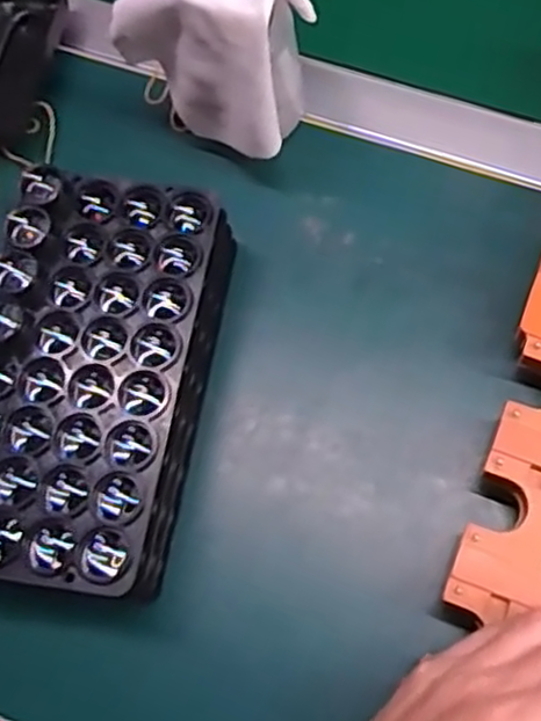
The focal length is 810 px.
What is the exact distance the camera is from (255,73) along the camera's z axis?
0.385m

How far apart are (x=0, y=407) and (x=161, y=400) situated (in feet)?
0.246

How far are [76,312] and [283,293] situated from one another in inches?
4.26

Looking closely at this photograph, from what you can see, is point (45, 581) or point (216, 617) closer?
point (45, 581)

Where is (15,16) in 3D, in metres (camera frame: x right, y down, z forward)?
(-0.155, -0.210, 0.505)

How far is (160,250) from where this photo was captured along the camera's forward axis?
15.84 inches

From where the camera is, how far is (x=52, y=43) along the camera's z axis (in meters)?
0.486

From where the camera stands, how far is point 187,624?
39.9 cm

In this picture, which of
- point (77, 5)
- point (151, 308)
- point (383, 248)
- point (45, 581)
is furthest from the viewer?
point (77, 5)

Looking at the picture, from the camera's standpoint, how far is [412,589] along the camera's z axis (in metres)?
0.393

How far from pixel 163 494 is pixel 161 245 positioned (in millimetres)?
121

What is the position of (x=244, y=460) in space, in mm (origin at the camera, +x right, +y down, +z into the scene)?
(-13, 50, 411)

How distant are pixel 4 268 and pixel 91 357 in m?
0.058

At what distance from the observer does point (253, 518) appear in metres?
0.405

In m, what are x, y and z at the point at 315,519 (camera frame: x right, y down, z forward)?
(0.022, 0.079, 0.405)

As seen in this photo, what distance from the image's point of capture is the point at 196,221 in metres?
0.405

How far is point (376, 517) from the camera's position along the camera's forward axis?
0.402m

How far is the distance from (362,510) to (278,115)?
0.698ft

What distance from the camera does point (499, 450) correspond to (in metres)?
0.370

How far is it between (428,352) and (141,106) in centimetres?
22.8

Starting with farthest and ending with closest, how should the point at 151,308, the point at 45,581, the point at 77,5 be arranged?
the point at 77,5 > the point at 151,308 > the point at 45,581

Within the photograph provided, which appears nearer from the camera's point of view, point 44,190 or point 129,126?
point 44,190

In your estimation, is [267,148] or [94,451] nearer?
[94,451]
